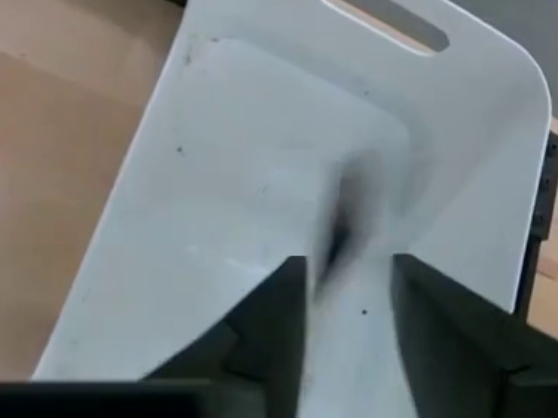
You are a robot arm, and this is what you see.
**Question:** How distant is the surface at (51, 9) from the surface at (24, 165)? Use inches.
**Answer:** Looks like 2.6 inches.

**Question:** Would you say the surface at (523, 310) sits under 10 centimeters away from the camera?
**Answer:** Nope.

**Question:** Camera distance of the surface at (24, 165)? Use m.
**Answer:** That's 0.197 meters.

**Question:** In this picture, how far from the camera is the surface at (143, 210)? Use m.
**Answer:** 0.207 meters from the camera.

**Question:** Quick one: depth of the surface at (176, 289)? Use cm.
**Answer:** Close to 20.8 centimeters.

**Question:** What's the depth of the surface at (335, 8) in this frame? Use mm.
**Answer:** It's 185 millimeters away.

